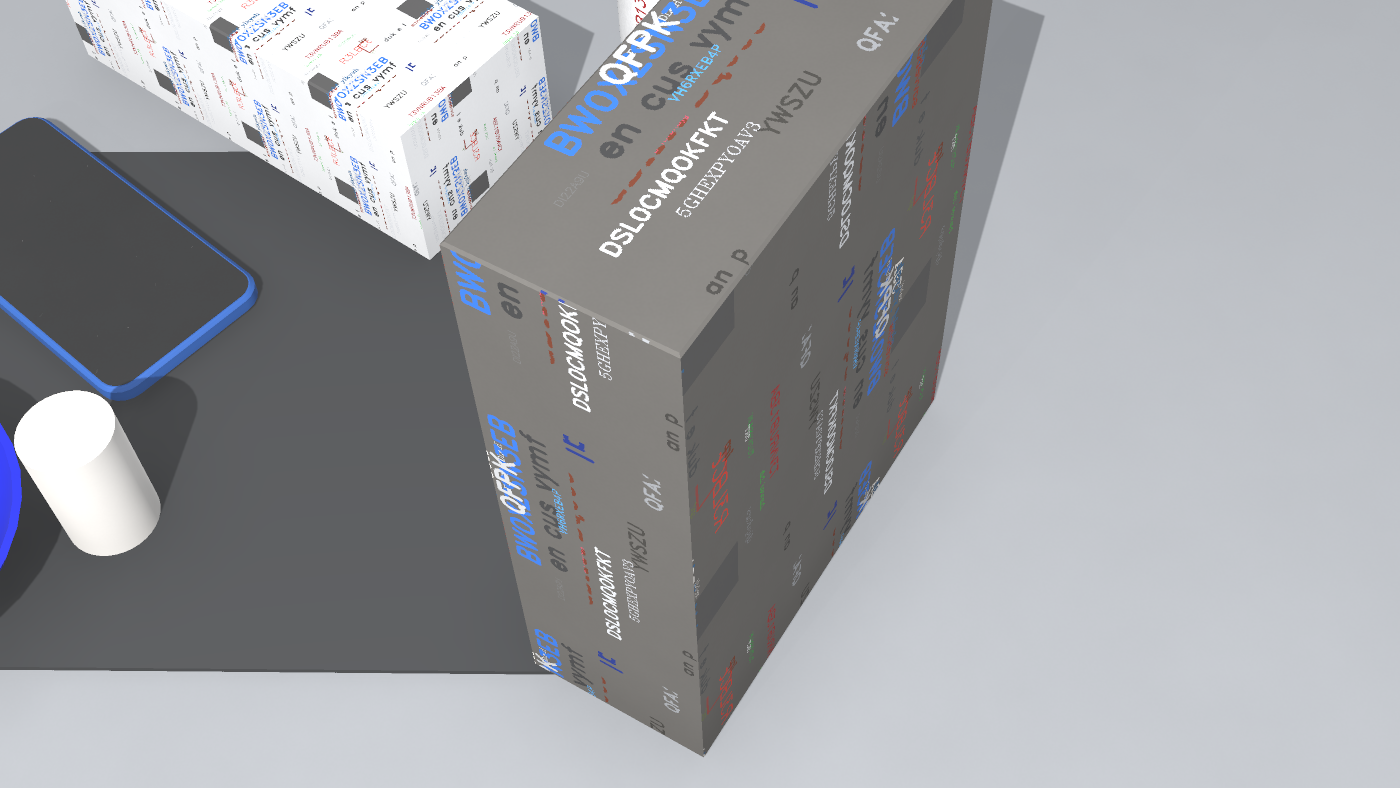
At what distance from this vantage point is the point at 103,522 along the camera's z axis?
1.890 feet

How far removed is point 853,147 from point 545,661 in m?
0.222

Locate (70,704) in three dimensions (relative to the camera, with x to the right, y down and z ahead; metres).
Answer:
(-0.207, 0.102, 0.562)

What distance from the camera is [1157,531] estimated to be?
23.21 inches

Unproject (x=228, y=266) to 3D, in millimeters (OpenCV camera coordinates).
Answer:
(-181, -49, 657)

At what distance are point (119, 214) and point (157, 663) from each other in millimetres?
199

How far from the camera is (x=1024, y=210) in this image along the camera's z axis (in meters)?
0.677

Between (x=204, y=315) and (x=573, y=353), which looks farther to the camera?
(x=204, y=315)

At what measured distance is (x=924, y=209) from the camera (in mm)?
497

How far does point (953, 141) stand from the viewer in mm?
494

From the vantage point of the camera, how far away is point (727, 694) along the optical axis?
1.753ft

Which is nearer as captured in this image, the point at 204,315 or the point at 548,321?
the point at 548,321

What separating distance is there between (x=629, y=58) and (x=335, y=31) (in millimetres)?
253

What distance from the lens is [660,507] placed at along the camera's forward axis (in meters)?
0.429

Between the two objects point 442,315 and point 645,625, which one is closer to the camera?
point 645,625

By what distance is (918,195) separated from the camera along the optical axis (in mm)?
485

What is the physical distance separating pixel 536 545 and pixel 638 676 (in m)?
0.060
